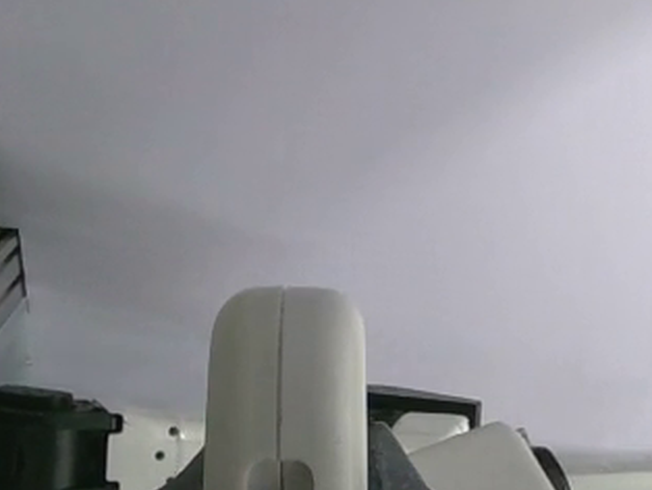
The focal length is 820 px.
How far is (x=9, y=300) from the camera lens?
795 mm

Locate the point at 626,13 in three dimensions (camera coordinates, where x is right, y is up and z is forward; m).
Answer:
(0.278, 0.213, 0.769)

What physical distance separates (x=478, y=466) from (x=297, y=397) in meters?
0.12

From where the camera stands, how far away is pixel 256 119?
0.79 metres

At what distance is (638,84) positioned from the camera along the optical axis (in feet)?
2.62

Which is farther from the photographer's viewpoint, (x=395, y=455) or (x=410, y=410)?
(x=410, y=410)

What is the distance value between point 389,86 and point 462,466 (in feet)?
2.07

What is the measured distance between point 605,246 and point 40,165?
57.9 centimetres

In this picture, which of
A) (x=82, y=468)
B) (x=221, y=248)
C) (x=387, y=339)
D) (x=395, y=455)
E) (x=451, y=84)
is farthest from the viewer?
(x=387, y=339)

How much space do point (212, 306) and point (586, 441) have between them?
49.1 centimetres

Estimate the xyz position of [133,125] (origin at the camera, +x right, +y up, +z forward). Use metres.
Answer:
(-0.178, 0.109, 0.778)

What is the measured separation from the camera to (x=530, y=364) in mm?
925

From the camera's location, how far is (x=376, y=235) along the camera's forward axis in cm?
84.2

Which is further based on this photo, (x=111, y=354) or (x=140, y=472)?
(x=111, y=354)

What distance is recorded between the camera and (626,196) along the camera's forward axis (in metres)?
0.85

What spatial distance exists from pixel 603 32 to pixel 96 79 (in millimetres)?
469

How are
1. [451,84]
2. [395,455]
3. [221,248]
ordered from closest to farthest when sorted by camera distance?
1. [395,455]
2. [451,84]
3. [221,248]

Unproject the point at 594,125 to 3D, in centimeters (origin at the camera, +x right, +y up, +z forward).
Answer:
(26.6, 11.7, 81.1)

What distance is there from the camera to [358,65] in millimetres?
771

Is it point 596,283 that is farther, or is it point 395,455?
point 596,283

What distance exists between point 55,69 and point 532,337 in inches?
22.21

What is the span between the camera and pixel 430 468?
0.18 m

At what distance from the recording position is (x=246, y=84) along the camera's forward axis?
30.34 inches
